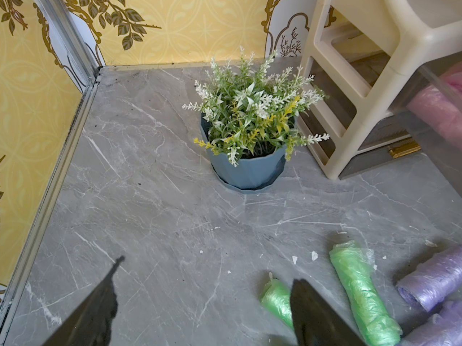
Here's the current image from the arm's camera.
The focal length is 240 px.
fingertips to the green rolls near (364, 294) along approach axis (cm) = 13
claw alignment to the green rolls near (364, 294) (cm) = 20 right, 19 down
